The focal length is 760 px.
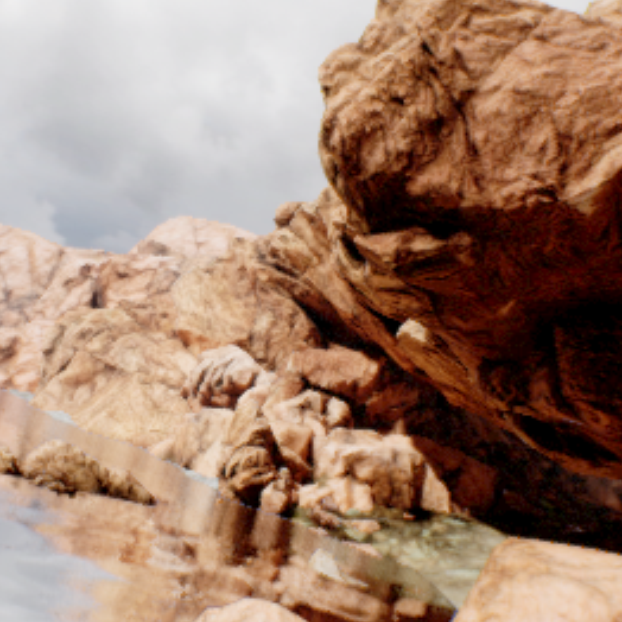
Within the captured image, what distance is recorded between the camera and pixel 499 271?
133ft

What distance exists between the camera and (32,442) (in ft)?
200

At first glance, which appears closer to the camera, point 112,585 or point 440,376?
point 112,585

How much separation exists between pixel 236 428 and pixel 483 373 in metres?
25.9

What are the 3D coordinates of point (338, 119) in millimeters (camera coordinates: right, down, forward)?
(1189, -10661, 42872)

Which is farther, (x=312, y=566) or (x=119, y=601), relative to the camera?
(x=312, y=566)

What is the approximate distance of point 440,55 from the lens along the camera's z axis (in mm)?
39985

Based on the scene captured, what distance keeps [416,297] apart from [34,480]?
2561 cm

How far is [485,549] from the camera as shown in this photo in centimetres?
6303

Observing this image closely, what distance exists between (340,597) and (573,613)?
32.2 m

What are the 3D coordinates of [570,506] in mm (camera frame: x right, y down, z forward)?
(24774, 19320, 80889)

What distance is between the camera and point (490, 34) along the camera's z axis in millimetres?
39597

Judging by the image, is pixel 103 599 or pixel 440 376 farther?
pixel 440 376

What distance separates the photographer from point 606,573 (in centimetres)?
1187

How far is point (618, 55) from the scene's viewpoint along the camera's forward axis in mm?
37594

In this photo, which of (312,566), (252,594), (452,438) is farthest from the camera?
(452,438)

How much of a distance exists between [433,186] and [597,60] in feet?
29.8

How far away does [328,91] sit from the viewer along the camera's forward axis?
4600 centimetres

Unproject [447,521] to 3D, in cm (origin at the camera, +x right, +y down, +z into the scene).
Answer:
(1082, 1767, 6717)

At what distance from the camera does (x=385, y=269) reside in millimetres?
43074

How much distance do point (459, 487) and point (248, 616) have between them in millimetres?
65689

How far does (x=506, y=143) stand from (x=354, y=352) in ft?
150

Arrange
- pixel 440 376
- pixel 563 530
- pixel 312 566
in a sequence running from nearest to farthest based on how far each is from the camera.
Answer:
pixel 312 566, pixel 440 376, pixel 563 530
